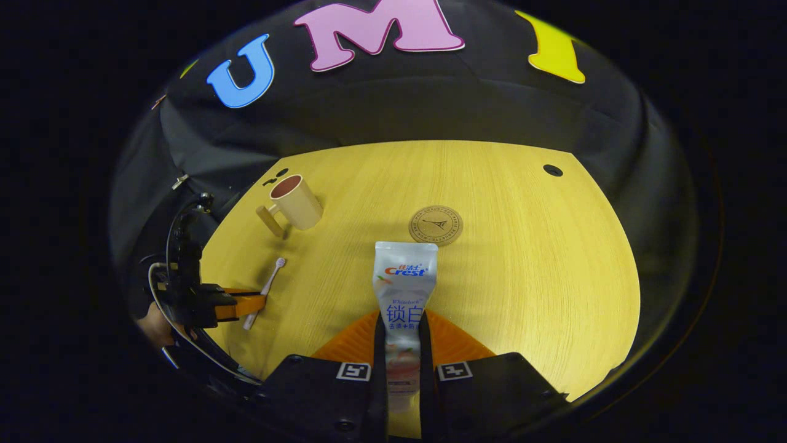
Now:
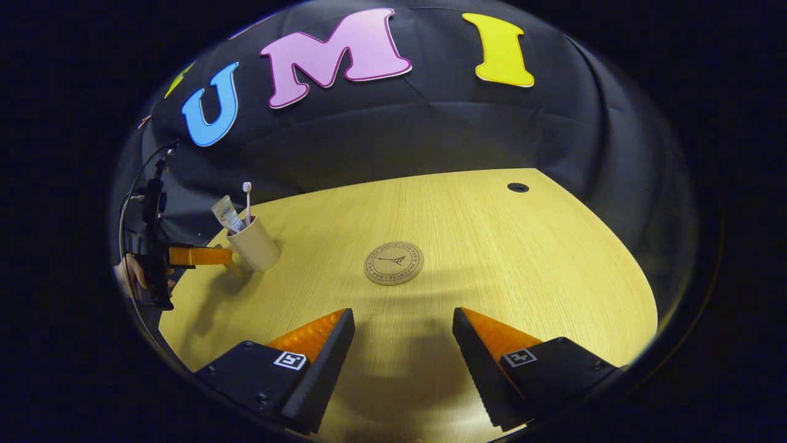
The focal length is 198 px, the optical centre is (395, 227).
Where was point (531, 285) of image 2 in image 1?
[547, 266]
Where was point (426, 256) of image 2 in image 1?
[465, 223]
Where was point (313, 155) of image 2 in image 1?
[356, 113]
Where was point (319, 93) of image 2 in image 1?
[366, 59]
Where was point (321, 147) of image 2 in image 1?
[365, 106]
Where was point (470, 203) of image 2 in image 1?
[508, 178]
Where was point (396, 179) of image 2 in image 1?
[439, 142]
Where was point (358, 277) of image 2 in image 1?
[403, 236]
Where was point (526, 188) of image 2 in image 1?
[560, 173]
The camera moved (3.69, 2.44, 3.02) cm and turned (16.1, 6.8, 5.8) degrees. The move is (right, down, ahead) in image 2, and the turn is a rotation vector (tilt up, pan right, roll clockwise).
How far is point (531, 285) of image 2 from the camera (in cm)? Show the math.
Same point in image 1: (547, 266)
Lens distortion: too large to triangulate
Depth by eye ≈ 20.1 cm
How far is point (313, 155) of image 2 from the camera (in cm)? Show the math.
Same point in image 1: (356, 113)
Lens distortion: too large to triangulate
Depth by eye ≈ 49.1 cm
